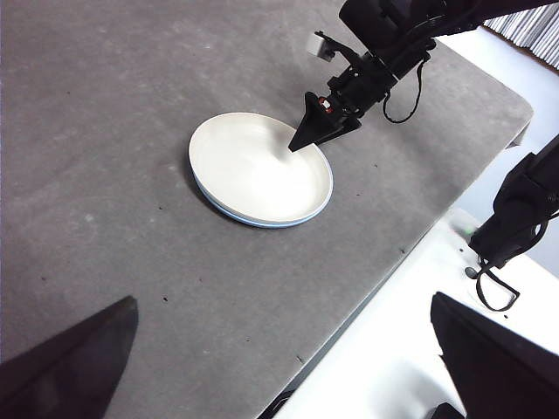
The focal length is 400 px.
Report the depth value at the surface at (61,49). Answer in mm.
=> Maybe 629 mm.
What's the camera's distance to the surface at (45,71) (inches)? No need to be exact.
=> I'd estimate 23 in.
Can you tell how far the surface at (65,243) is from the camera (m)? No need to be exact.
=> It's about 0.44 m away.
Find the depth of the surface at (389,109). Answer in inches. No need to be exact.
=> About 30 in.
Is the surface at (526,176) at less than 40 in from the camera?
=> yes
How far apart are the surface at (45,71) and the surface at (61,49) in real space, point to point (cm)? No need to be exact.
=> About 6 cm apart.
